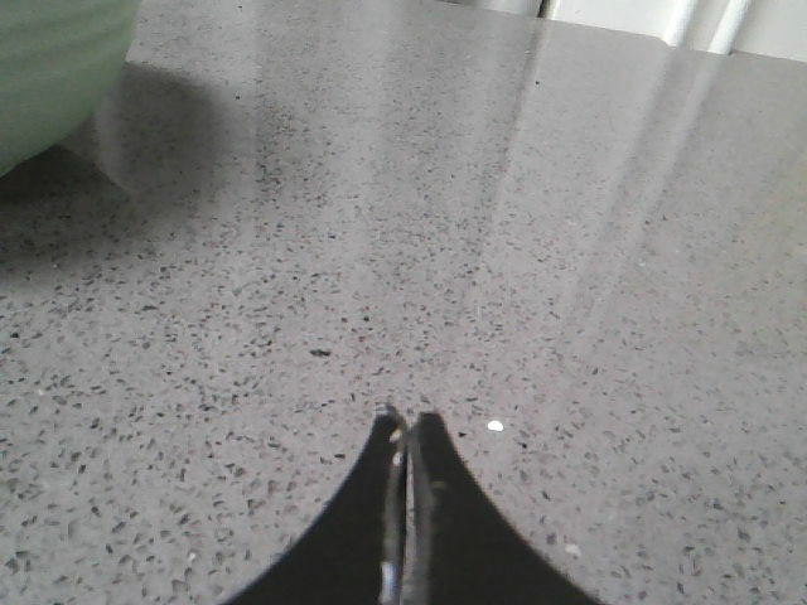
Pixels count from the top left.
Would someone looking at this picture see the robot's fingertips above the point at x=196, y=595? Yes.
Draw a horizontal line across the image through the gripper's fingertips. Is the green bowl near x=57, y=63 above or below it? In the image, the green bowl near x=57, y=63 is above the gripper's fingertips.
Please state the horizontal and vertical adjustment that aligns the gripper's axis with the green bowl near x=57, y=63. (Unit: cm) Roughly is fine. Move the gripper 10 cm left and 7 cm up.
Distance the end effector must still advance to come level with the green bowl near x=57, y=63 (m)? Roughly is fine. 0.10 m.
